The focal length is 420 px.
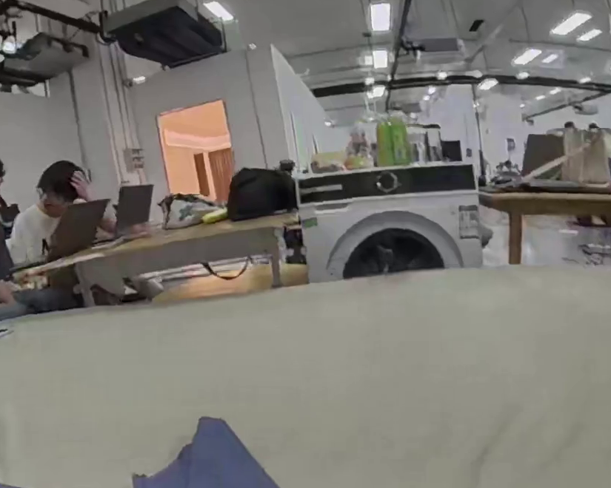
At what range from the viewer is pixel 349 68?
808.2 cm

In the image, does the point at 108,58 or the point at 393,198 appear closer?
the point at 393,198

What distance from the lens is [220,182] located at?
656.2 centimetres

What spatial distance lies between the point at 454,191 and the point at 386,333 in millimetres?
820

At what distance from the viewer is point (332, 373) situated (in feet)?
1.723

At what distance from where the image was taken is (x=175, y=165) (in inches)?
256.78

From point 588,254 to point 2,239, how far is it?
4.723 meters

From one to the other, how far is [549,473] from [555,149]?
1.512 meters

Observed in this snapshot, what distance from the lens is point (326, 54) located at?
26.323 ft

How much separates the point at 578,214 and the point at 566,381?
3.526ft

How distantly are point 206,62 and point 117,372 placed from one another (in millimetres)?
6421

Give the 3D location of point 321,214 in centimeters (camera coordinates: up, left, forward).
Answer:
(9.7, -5.1, 139.0)

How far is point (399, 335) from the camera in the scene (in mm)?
637

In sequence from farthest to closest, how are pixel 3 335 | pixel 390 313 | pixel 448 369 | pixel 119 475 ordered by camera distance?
pixel 3 335 → pixel 390 313 → pixel 448 369 → pixel 119 475

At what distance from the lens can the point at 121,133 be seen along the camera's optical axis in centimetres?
606.5

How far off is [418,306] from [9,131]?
600.0 centimetres

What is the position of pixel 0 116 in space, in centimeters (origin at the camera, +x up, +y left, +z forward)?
(202.4, 393.8, 464.0)

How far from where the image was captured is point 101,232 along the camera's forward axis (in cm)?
154.3

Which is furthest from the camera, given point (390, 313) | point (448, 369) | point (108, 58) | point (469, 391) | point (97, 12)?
point (108, 58)

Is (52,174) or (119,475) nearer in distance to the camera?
(119,475)

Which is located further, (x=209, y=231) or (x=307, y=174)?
(x=307, y=174)

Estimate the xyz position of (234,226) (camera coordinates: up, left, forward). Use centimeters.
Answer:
(5.5, 20.8, 124.6)

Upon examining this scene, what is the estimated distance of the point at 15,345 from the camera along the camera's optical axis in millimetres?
878
